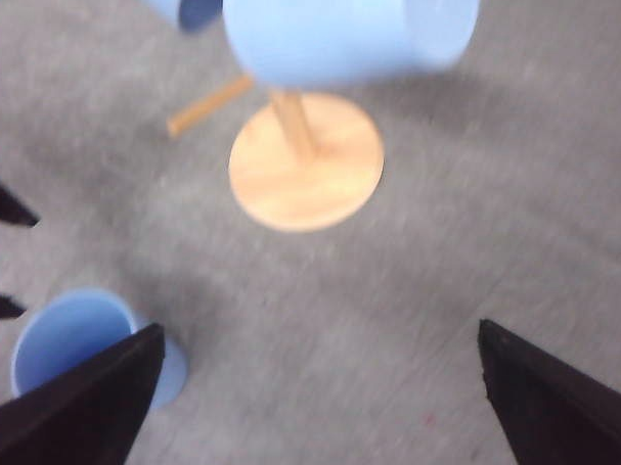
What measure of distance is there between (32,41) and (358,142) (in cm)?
45.1

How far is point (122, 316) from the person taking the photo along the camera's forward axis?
1.058 ft

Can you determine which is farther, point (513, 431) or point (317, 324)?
point (317, 324)

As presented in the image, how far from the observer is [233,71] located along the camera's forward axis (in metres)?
0.513

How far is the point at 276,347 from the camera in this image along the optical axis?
0.381 metres

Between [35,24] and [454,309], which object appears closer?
[454,309]

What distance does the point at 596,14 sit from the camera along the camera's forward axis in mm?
467

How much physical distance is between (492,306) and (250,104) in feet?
1.018

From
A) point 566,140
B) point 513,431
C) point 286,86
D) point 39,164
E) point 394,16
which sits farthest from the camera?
point 39,164

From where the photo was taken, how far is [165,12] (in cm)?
28.3

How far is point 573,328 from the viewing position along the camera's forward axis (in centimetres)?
35.1

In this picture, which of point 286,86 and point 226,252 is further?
point 226,252

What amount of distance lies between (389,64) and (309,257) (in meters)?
0.227

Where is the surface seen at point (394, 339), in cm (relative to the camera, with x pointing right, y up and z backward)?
(6.7, -8.6, -36.9)

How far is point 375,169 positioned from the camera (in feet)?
1.385

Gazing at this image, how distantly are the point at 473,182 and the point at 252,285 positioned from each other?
0.218 meters

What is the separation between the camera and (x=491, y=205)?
0.401 metres

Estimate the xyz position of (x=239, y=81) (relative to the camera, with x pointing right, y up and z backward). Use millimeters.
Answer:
(-76, 164, -502)

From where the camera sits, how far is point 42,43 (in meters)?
0.584

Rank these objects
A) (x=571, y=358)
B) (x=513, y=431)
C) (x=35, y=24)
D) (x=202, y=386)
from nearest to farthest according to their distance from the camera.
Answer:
1. (x=513, y=431)
2. (x=571, y=358)
3. (x=202, y=386)
4. (x=35, y=24)

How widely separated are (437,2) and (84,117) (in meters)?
0.447

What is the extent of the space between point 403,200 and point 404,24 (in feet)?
0.793

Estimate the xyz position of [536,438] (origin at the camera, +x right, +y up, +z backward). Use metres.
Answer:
(0.047, -0.043, -0.096)
